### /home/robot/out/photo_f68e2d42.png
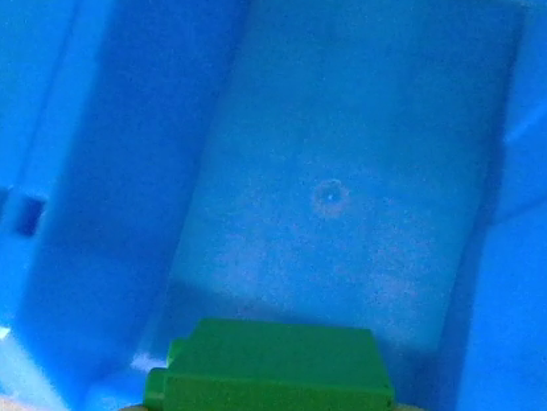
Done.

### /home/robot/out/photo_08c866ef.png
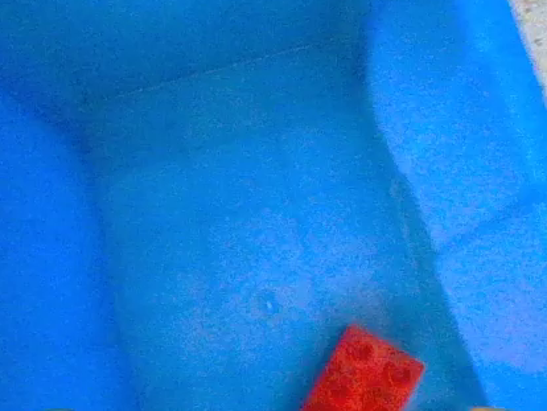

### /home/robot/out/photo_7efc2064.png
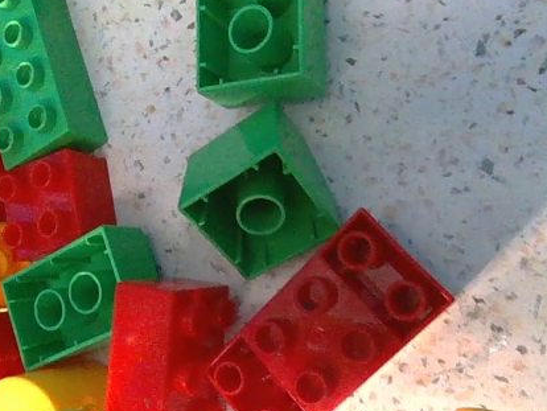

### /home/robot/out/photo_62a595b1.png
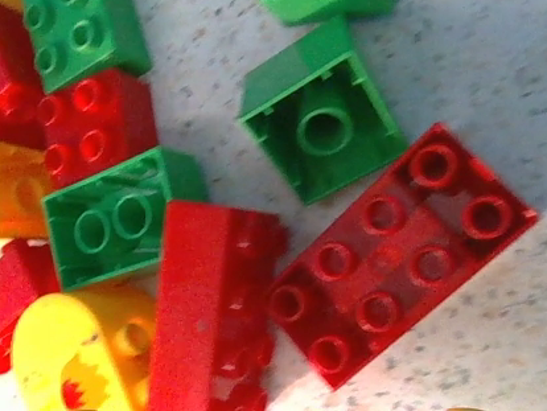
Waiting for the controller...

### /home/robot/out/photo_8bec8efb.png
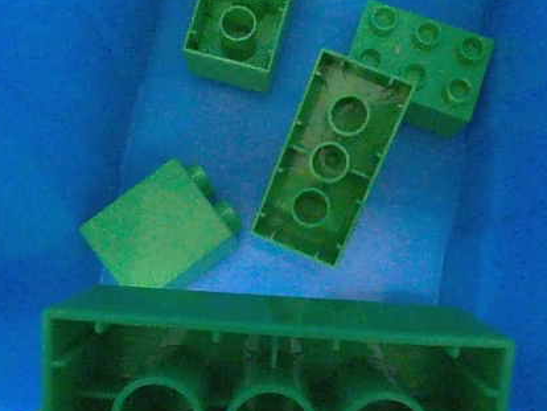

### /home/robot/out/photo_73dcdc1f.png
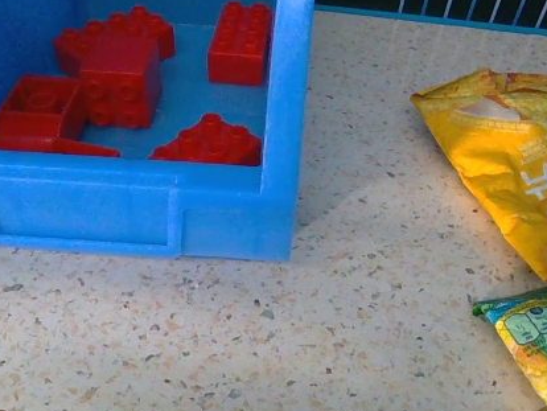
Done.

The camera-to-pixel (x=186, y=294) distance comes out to 20.4 centimetres.
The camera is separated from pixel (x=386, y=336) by 19.6 centimetres.
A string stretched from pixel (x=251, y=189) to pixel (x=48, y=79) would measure 15.2 centimetres.
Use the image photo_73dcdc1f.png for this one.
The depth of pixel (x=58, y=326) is 18.9 centimetres.
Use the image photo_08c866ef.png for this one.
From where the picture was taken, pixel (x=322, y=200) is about 22.5 centimetres away.
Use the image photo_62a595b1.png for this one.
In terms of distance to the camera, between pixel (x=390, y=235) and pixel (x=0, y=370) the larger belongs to pixel (x=0, y=370).
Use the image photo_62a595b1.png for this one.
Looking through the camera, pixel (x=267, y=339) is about 14.4 centimetres away.
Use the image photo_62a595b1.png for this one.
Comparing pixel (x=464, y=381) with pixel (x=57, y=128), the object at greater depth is pixel (x=57, y=128).
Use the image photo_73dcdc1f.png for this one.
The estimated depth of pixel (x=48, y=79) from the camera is 25.9 centimetres.
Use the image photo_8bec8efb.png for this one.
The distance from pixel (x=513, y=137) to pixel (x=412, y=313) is 10.6 centimetres.
